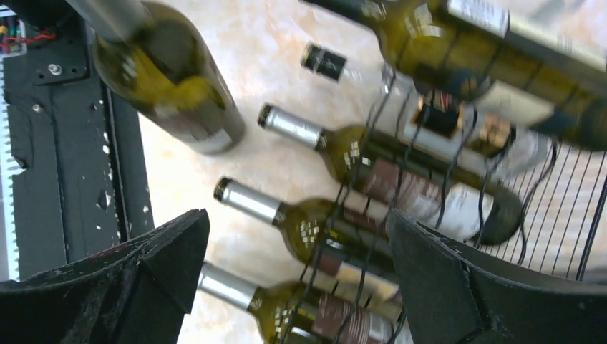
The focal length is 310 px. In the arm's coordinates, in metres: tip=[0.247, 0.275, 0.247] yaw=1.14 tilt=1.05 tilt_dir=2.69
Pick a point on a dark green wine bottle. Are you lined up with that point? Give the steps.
Dark green wine bottle: pixel (336, 143)
Where the gripper would land if lowered straight down: (289, 224)
Gap right in the picture ≈ 0.048 m
Gap up in the picture ≈ 0.084 m
Picture right, in the arm's axes = (cos(yaw), sin(yaw)) = (cos(1.14), sin(1.14)) = (0.418, 0.909)
Picture up, in the arm's axes = (-sin(yaw), cos(yaw)) = (-0.909, 0.418)
Move = gap right × picture right + gap up × picture up = 0.048 × (0.418, 0.909) + 0.084 × (-0.909, 0.418) = (-0.056, 0.079) m
Goal = tip + move = (0.247, 0.275) + (-0.056, 0.079) = (0.191, 0.354) m
Length of the move = √((-0.056)² + 0.079²) = 0.097 m
Lined up (within 0.02 m)? 0.097 ≥ 0.02, so no
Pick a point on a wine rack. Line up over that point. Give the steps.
Wine rack: pixel (559, 189)
Where the gripper would land if lowered straight down: (289, 224)
Gap right in the picture ≈ 0.351 m
Gap up in the picture ≈ 0.048 m
Picture right, in the arm's axes = (cos(yaw), sin(yaw)) = (cos(1.14), sin(1.14)) = (0.418, 0.909)
Picture up, in the arm's axes = (-sin(yaw), cos(yaw)) = (-0.909, 0.418)
Move = gap right × picture right + gap up × picture up = 0.351 × (0.418, 0.909) + 0.048 × (-0.909, 0.418) = (0.103, 0.339) m
Goal = tip + move = (0.247, 0.275) + (0.103, 0.339) = (0.350, 0.614) m
Length of the move = √(0.103² + 0.339²) = 0.354 m
Lined up before moving (within 0.02 m)? 0.354 ≥ 0.02, so no
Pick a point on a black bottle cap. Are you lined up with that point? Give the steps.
Black bottle cap: pixel (325, 62)
Where the gripper would land if lowered straight down: (289, 224)
Gap right in the picture ≈ 0.037 m
Gap up in the picture ≈ 0.178 m
Picture right, in the arm's axes = (cos(yaw), sin(yaw)) = (cos(1.14), sin(1.14)) = (0.418, 0.909)
Picture up, in the arm's axes = (-sin(yaw), cos(yaw)) = (-0.909, 0.418)
Move = gap right × picture right + gap up × picture up = 0.037 × (0.418, 0.909) + 0.178 × (-0.909, 0.418) = (-0.146, 0.108) m
Goal = tip + move = (0.247, 0.275) + (-0.146, 0.108) = (0.101, 0.383) m
Length of the move = √((-0.146)² + 0.108²) = 0.182 m
Lined up (within 0.02 m)? 0.182 ≥ 0.02, so no
